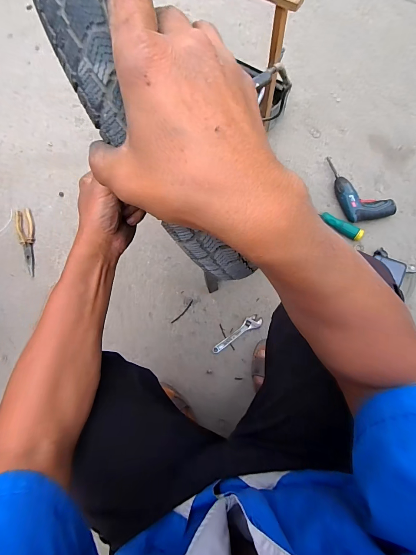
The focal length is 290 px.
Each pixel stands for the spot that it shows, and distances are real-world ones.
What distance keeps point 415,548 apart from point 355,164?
764mm

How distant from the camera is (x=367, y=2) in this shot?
2.596 ft

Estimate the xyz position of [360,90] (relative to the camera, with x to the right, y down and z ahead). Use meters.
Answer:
(0.398, -0.488, 0.762)

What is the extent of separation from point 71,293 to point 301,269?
267 mm

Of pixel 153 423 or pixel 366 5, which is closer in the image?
pixel 153 423

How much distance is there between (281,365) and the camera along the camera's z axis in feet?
1.349

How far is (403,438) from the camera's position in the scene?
21.8 cm

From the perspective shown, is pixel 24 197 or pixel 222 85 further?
pixel 24 197

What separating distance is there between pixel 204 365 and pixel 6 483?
481mm

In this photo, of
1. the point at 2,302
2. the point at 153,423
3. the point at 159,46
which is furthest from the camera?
the point at 2,302

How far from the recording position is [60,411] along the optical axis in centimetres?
31.7

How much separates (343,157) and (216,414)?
71.0cm

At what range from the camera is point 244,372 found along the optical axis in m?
0.687

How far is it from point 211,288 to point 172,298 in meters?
0.104

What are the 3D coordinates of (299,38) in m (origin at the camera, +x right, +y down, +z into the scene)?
(0.251, -0.657, 0.801)

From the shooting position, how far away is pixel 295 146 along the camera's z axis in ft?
2.518

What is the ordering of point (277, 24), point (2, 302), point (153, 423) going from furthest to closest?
point (2, 302)
point (277, 24)
point (153, 423)

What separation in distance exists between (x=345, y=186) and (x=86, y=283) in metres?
0.641

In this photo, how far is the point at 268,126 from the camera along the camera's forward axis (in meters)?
0.761

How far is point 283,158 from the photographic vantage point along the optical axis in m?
0.771

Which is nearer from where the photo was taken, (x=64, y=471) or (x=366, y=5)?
(x=64, y=471)

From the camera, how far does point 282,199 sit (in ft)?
0.517

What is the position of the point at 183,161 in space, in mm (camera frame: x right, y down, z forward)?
(-12, -58, 145)
